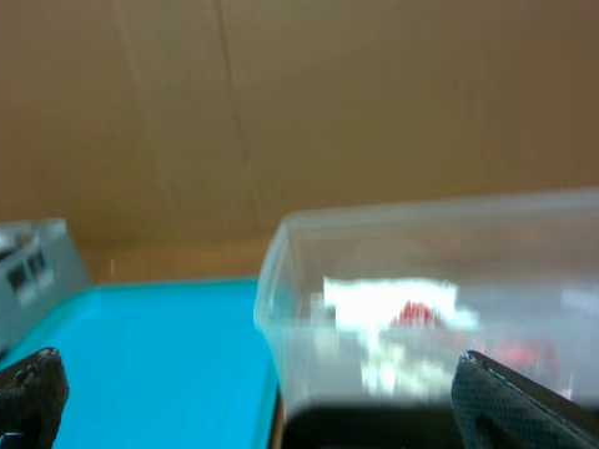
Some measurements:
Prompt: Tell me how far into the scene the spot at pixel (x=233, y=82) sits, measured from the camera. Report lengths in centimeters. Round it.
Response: Its depth is about 57 cm.

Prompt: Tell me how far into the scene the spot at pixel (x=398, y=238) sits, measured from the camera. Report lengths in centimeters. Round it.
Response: Its depth is about 43 cm.

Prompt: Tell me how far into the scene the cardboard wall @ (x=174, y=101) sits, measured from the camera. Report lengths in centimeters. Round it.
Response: Its depth is about 58 cm.

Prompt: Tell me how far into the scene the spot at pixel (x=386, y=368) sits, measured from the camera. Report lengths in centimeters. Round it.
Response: Its depth is about 28 cm.

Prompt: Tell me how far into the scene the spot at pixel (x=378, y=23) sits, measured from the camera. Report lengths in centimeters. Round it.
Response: Its depth is about 52 cm.

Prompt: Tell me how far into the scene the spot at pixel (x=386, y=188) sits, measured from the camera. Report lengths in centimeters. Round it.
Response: Its depth is about 61 cm.

